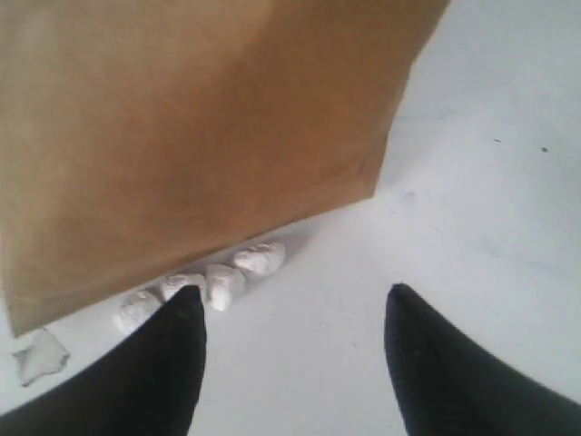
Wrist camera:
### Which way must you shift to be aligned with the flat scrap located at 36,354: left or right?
left

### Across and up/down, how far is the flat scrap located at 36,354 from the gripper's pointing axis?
4.7 in left; 2.8 in down.

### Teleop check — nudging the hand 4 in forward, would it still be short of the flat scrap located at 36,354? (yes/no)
No.

